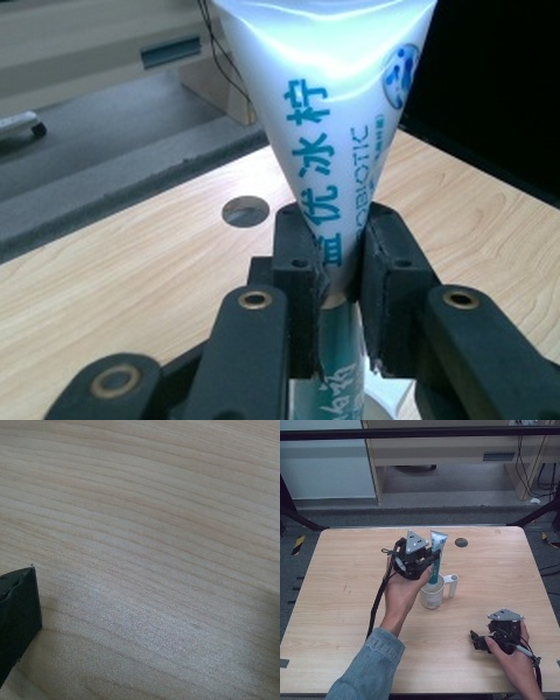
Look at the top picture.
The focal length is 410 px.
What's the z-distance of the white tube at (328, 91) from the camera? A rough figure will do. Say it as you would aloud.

seven centimetres

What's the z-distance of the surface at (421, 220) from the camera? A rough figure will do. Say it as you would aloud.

forty-one centimetres

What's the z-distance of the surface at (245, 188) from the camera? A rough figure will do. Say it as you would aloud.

forty-six centimetres

